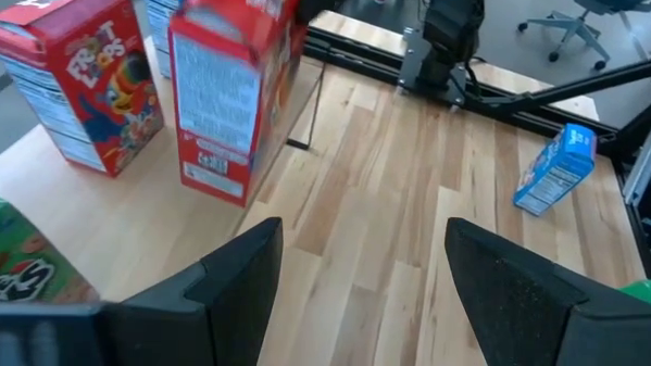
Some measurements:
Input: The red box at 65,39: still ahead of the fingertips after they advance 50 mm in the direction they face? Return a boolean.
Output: True
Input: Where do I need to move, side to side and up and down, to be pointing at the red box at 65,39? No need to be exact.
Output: Left by 165 mm; up by 59 mm.
